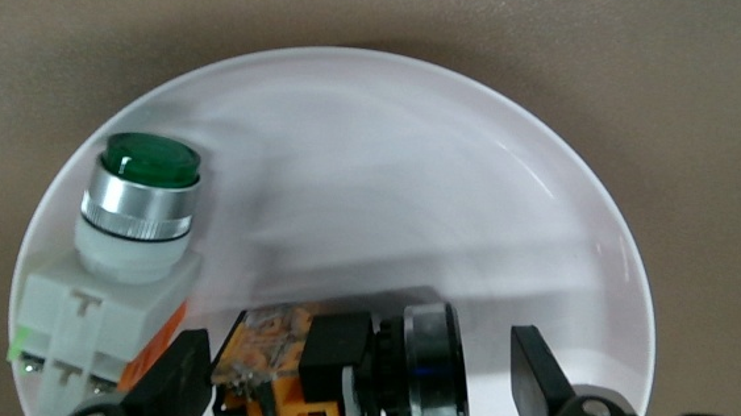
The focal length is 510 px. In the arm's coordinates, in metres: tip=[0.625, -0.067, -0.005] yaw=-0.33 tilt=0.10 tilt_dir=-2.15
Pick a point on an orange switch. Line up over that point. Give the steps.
Orange switch: at (345, 373)
Going straight down, the gripper lands at: (360, 336)
Error right in the picture ≈ 0.000 m
Error up in the picture ≈ 0.010 m (measured in the arm's xy plane; from this camera angle, the point appears below the landing spot)
Picture right, in the arm's axes = (cos(yaw), sin(yaw)) = (cos(-0.33), sin(-0.33)) = (0.946, -0.324)
Picture up, in the arm's axes = (-sin(yaw), cos(yaw)) = (0.324, 0.946)
Move = error right · picture right + error up · picture up = 0.000 · (0.946, -0.324) + 0.010 · (0.324, 0.946) = (0.003, 0.009) m
Target = tip + move = (0.625, -0.067) + (0.003, 0.009) = (0.628, -0.058) m
Length of the move = √(0.003² + 0.009²) = 0.009 m
Lined up before the move (within 0.02 m)? 0.009 < 0.02, so yes
